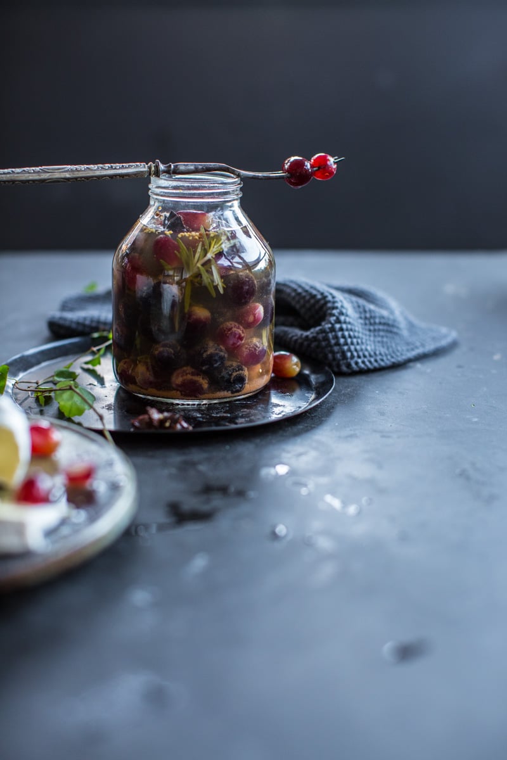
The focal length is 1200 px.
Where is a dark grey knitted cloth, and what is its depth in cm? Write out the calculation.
Pixel: (306, 325)
Endpoints: (54, 313), (455, 334)
Span in pixels = √((455 - 54)² + (334 - 313)²) = 402 px
True span ≈ 29.9 cm
Distance from the camera = focal length · true span / span in pixels = 1200 · 29.9 / 402 = 89.3 cm
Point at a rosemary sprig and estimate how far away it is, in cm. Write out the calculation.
Pixel: (201, 265)
Endpoints: (187, 310), (204, 228)
Span in pixels = √((204 - 187)² + (310 - 228)²) = 84 px
True span ≈ 5.0 cm
Distance from the camera = focal length · true span / span in pixels = 1200 · 5.0 / 84 = 71.4 cm
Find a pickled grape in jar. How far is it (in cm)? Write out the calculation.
Pixel: (192, 296)
Endpoints: (192, 401), (194, 175)
Span in pixels = √((194 - 192)² + (401 - 175)²) = 226 px
True span ≈ 13.8 cm
Distance from the camera = focal length · true span / span in pixels = 1200 · 13.8 / 226 = 73.3 cm
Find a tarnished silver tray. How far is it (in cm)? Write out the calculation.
Pixel: (132, 405)
Endpoints: (11, 382), (319, 403)
Span in pixels = √((319 - 11)² + (403 - 382)²) = 309 px
True span ≈ 19.6 cm
Distance from the camera = focal length · true span / span in pixels = 1200 · 19.6 / 309 = 76.1 cm
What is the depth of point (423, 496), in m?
0.647
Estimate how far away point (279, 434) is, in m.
0.721
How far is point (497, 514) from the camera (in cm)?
63.2
